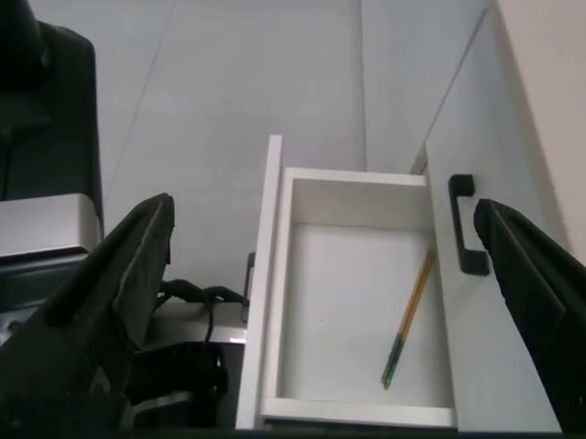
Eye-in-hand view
Ranking the open drawer @ (335, 304) and the spot at pixel (128, 164) by distance from the camera, which comes out farther? -> The spot at pixel (128, 164)
Of the spot at pixel (509, 66) and the spot at pixel (158, 118), is the latter farther from the camera? (Y/N) -> Y
What's the camera depth reading for the spot at pixel (305, 66)? -> 1.240 meters
Given the spot at pixel (542, 54) and the spot at pixel (354, 162), return the one farther from the camera. -> The spot at pixel (354, 162)
What distance is the spot at pixel (315, 38) from the camera at? -> 1.300 meters
